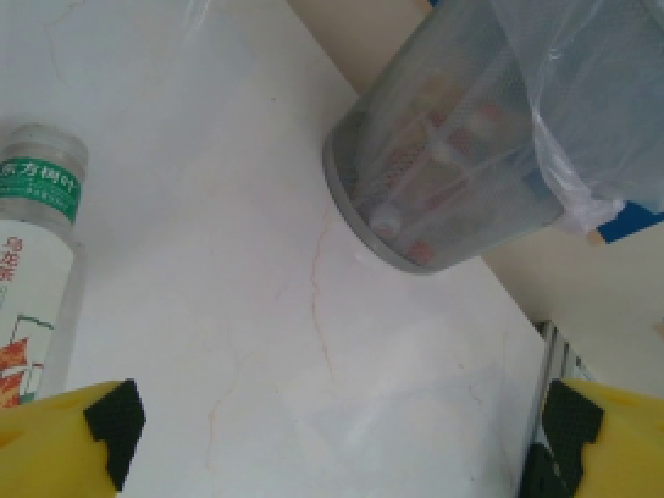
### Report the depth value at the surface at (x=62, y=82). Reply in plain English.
Maybe 0.293 m.

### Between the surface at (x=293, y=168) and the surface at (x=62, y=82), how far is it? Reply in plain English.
Best guess: 0.197 m.

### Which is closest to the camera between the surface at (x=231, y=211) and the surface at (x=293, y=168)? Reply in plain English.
The nearer one is the surface at (x=231, y=211).

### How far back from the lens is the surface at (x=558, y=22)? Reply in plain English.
Roughly 0.254 m from the viewpoint.

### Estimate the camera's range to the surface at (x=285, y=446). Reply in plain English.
Roughly 0.275 m.

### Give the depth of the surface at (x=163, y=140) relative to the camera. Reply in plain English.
Looks like 0.325 m.

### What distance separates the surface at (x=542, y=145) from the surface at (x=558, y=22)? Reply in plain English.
My estimate is 0.076 m.

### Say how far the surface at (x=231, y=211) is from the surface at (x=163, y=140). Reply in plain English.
Best guess: 0.077 m.

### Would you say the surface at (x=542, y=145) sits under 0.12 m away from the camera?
No.

